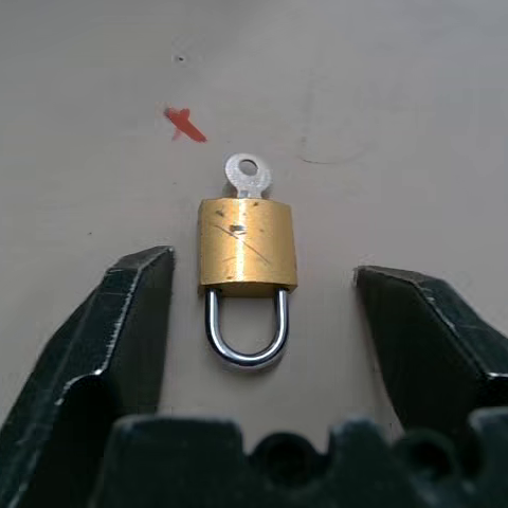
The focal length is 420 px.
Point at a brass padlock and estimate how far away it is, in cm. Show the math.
Location: (247, 248)
Endpoints: (200, 260), (295, 260)
Span in pixels = 295 - 200 = 95 px
Real span: about 2.3 cm
Distance from the camera = focal length * real span / span in pixels = 420 * 2.3 / 95 = 10.2 cm
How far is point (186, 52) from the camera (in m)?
0.131
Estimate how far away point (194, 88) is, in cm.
12.5
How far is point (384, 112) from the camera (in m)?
0.131
